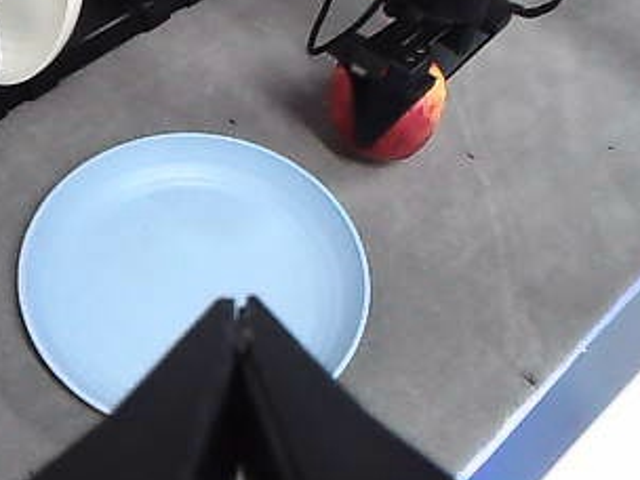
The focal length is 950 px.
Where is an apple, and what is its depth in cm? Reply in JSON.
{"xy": [420, 118], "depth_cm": 60.2}
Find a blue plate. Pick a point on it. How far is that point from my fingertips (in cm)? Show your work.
Where the fingertips would meet: at (244, 365), depth ≈ 12.3 cm
Blue plate: at (167, 224), depth ≈ 58.2 cm
Ahead = object depth − fingertip depth = 58.2 − 12.3 = 45.9 cm
Right of the fingertips ≈ -4.3 cm
Down from the fingertips ≈ 2.4 cm
Straight-line distance = √(ahead² + right² + down²) = √(45.9² + (-4.3)² + 2.4²) = 46.2 cm
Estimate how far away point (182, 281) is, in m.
0.56
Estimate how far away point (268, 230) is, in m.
0.59
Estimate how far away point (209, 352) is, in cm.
11.1
